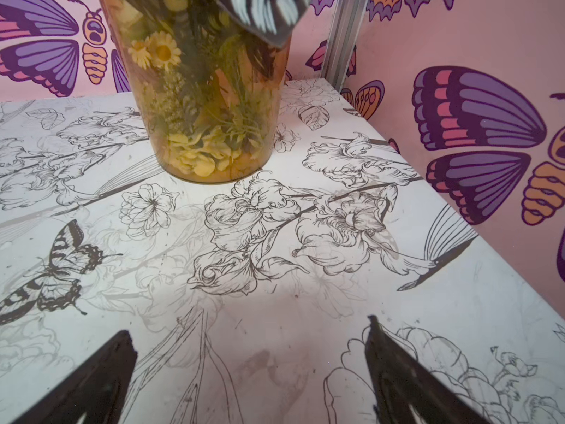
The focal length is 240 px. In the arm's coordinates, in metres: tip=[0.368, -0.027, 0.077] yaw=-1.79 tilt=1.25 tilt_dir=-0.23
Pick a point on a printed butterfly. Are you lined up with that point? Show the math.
Printed butterfly: pixel (52, 290)
Spot straight below the gripper: (249, 384)
Offset right in the image ≈ -0.146 m
Offset up in the image ≈ 0.052 m
Image right, in the arm's axes = (cos(yaw), sin(yaw)) = (cos(-1.79), sin(-1.79)) = (-0.217, -0.976)
Image up, in the arm's axes = (-sin(yaw), cos(yaw)) = (0.976, -0.217)
Move = offset right · image right + offset up · image up = -0.146 · (-0.217, -0.976) + 0.052 · (0.976, -0.217) = (0.082, 0.131) m
Goal = tip + move = (0.368, -0.027) + (0.082, 0.131) = (0.450, 0.104) m
Length of the move = √(0.082² + 0.131²) = 0.155 m
Lined up (within 0.02 m)? 0.155 ≥ 0.02, so no
